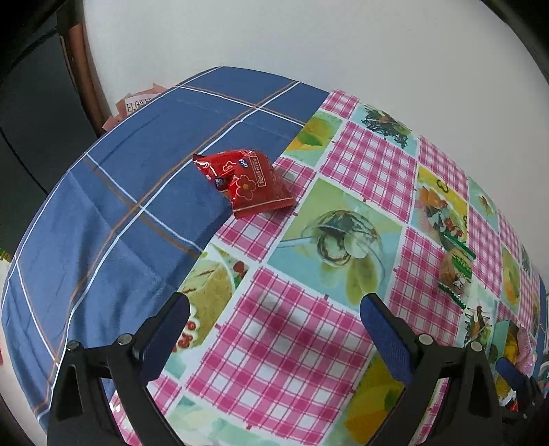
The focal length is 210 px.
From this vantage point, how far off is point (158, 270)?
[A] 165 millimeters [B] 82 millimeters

[A] 165 millimeters

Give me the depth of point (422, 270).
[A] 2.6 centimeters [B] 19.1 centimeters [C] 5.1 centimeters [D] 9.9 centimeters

[B] 19.1 centimeters

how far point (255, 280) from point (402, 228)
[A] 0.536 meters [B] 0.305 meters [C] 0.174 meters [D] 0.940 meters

[C] 0.174 meters

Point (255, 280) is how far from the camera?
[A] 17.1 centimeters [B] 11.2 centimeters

[A] 17.1 centimeters

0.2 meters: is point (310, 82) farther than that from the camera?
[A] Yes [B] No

[A] Yes

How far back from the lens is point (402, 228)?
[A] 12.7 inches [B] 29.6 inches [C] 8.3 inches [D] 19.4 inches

[C] 8.3 inches

